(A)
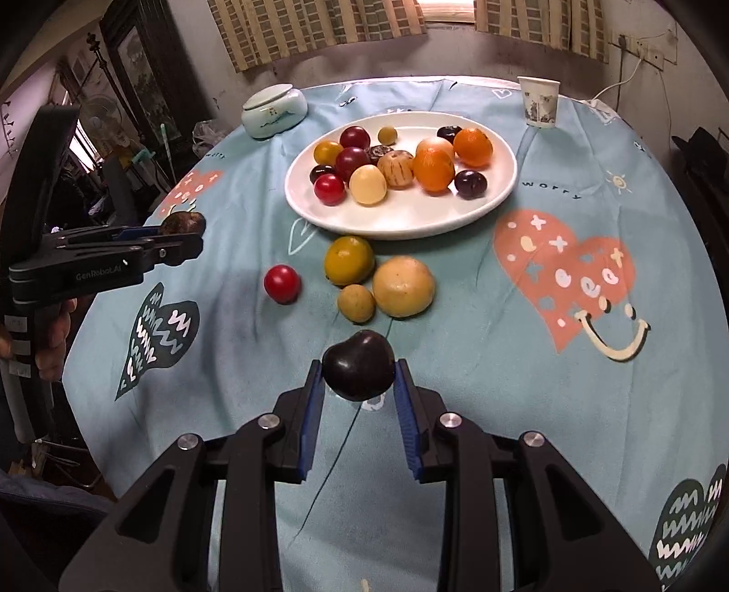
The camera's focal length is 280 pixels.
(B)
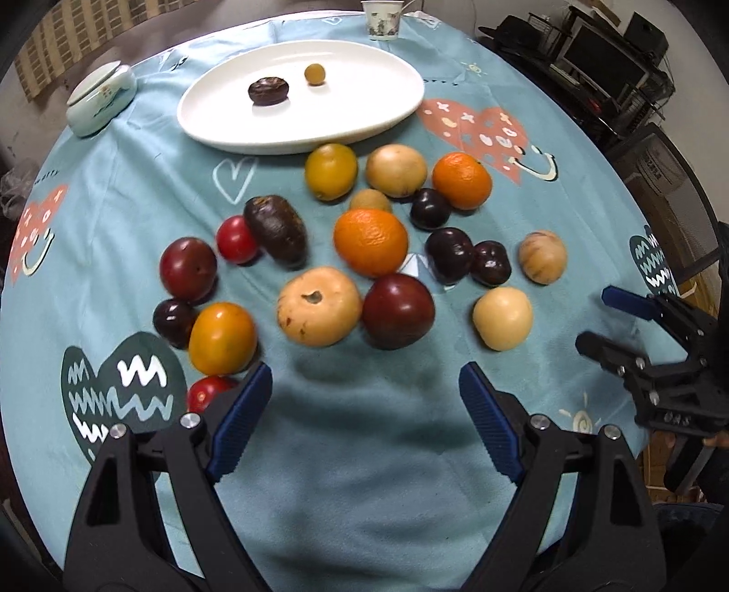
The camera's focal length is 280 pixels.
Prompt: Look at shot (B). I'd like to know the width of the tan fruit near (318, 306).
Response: ~4.5 cm

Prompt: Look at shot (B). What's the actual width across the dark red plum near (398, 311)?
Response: ~4.0 cm

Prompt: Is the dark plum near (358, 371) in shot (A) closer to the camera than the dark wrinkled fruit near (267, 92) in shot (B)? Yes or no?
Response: Yes

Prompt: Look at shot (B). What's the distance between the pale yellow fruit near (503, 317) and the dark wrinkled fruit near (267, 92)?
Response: ~28.5 cm

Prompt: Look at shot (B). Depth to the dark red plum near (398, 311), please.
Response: ~13.7 cm

